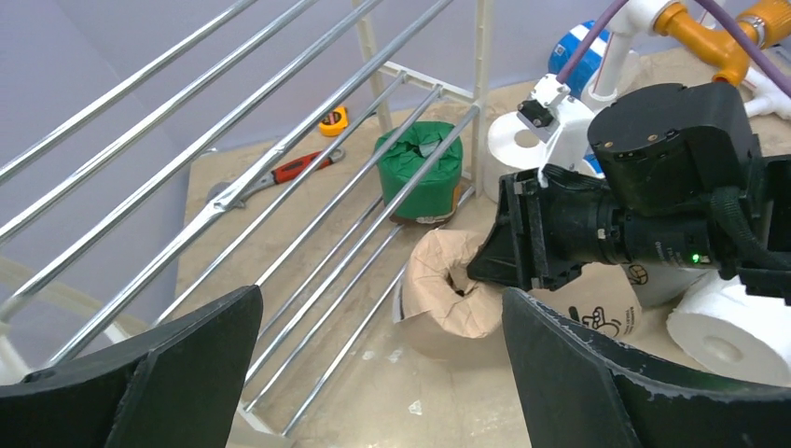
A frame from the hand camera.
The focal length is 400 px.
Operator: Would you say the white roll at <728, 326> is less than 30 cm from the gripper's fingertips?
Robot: No.
